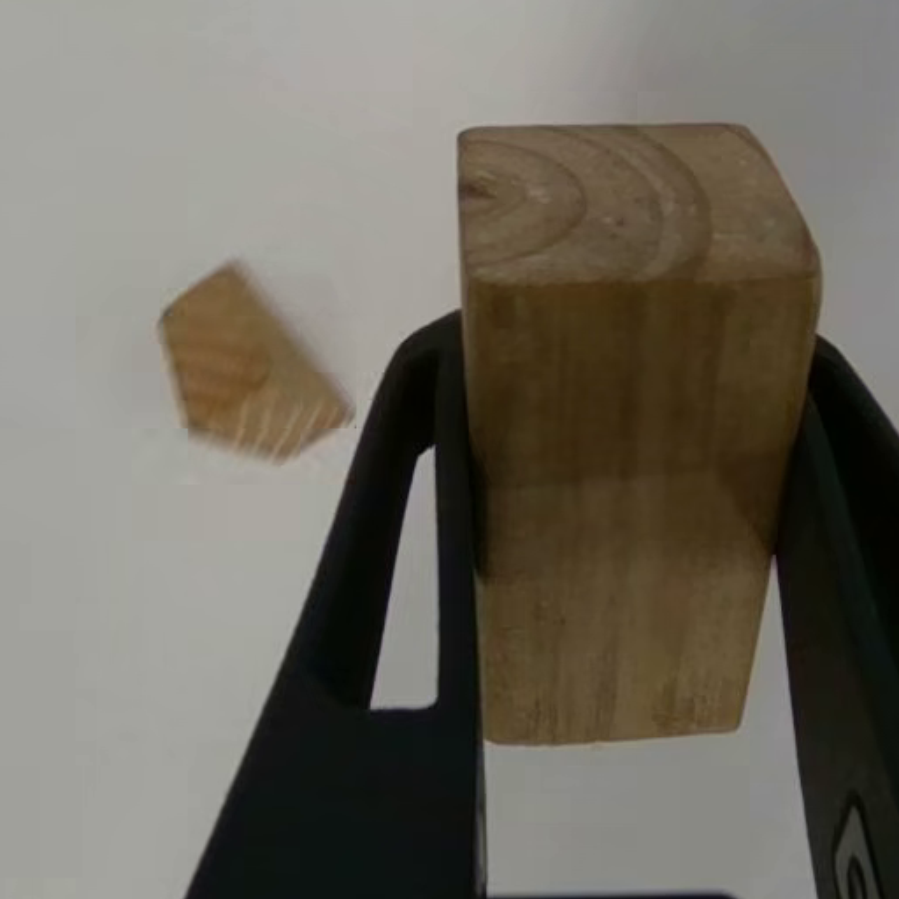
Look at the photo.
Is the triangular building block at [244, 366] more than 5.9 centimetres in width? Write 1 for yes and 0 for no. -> 0
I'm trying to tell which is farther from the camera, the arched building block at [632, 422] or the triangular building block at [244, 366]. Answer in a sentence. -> Of the arched building block at [632, 422] and the triangular building block at [244, 366], the one farther from the camera is the triangular building block.
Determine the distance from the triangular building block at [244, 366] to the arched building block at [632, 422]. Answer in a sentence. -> The straight-line distance between the triangular building block at [244, 366] and the arched building block at [632, 422] is 177 millimetres.
